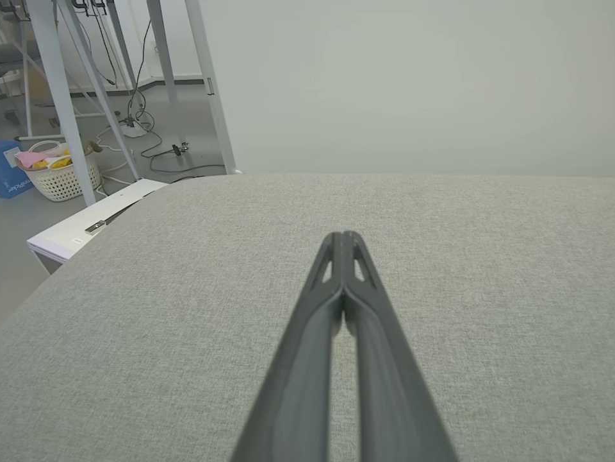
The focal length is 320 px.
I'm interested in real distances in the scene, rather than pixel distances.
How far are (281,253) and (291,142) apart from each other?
1.478 ft

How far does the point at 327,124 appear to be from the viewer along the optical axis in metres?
0.662

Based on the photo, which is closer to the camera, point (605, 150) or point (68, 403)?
point (68, 403)

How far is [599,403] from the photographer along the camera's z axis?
0.590 ft

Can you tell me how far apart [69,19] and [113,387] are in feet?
4.381

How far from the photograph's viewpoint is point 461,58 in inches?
20.83

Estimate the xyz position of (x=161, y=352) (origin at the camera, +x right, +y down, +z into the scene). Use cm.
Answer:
(-11.2, 9.3, 25.0)

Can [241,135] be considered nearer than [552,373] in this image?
No

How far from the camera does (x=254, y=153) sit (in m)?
0.751

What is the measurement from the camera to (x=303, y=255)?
0.314 metres

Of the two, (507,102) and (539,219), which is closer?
(539,219)

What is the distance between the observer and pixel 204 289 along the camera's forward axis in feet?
0.968

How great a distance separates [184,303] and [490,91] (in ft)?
2.019

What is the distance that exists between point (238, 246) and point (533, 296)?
279 millimetres

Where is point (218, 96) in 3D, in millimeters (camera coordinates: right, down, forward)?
(-192, -294, 684)

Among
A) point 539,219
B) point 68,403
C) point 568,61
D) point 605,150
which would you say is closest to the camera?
point 68,403

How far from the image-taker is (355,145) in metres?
0.679

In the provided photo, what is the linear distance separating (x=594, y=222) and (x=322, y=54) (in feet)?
1.678

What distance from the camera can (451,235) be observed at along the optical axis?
12.37 inches

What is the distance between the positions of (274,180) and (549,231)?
1.160 feet

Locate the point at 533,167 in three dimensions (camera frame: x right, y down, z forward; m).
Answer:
(0.475, -0.134, 0.611)

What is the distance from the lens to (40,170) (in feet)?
4.023

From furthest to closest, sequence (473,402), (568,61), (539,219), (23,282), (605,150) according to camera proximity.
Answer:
1. (23,282)
2. (605,150)
3. (568,61)
4. (539,219)
5. (473,402)
